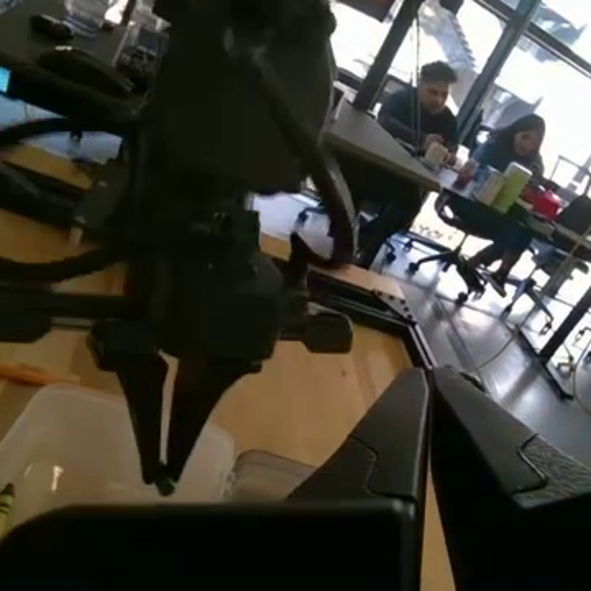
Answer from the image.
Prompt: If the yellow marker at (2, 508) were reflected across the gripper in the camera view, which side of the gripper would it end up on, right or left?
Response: right

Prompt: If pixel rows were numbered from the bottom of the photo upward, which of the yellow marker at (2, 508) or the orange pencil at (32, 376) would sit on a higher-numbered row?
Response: the orange pencil

